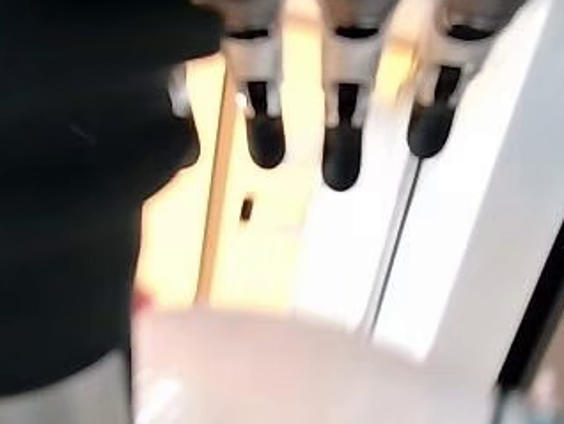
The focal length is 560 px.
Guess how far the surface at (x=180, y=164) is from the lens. Around 6.7 cm
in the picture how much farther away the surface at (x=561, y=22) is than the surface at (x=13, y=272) Around 22.5 cm
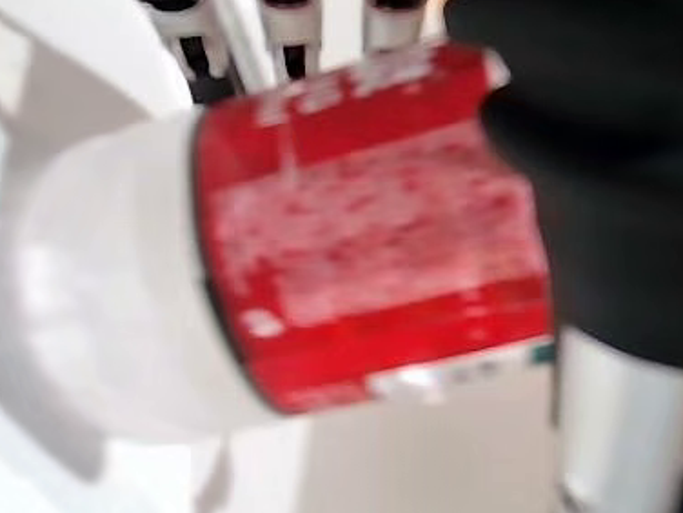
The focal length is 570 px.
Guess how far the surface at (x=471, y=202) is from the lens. Around 9.5 cm
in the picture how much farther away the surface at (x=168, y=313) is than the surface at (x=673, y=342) Around 4.6 cm
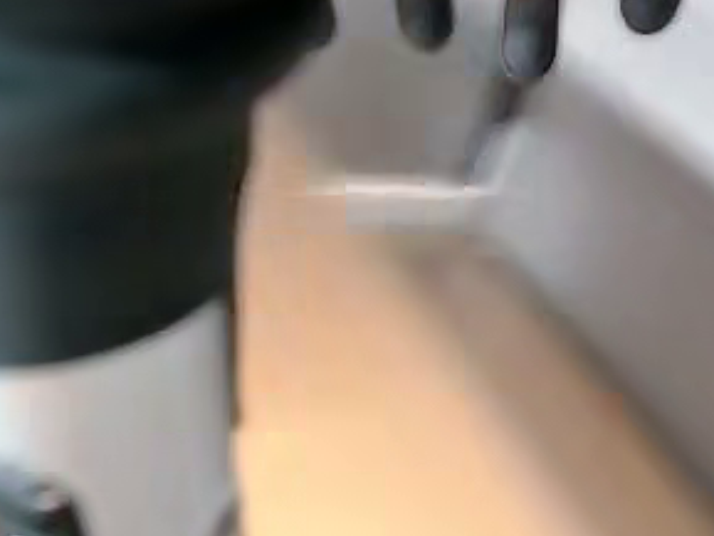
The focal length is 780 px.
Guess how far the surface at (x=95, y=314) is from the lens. Around 6.9 cm
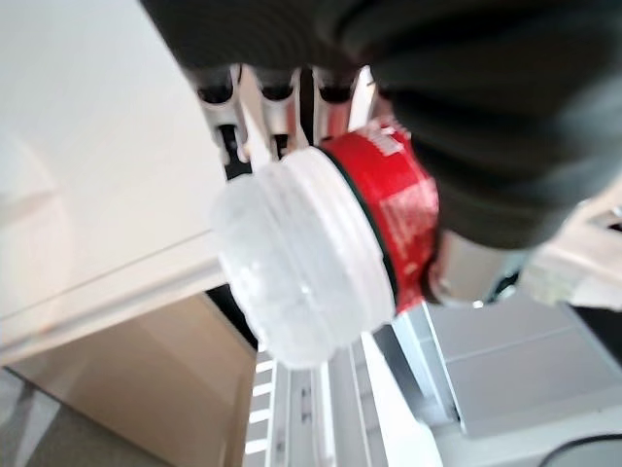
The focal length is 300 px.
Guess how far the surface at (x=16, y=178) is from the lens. Around 35.4 cm
